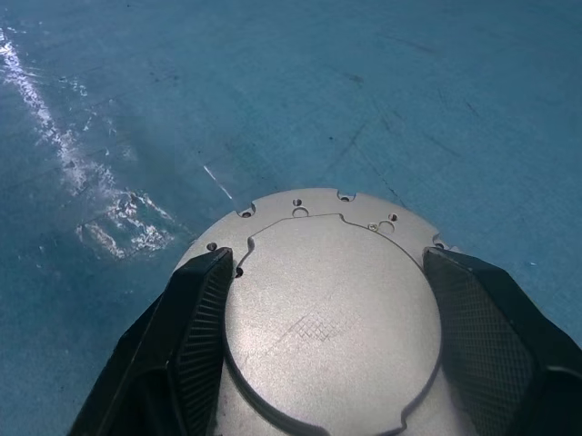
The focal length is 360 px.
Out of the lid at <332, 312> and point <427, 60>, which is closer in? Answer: The lid at <332, 312>.
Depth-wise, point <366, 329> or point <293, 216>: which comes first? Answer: Point <366, 329>.
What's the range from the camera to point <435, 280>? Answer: Approx. 9.7 centimeters.
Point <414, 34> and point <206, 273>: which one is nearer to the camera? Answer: Point <206, 273>.
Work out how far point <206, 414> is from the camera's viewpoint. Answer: Approx. 7.7 centimeters.
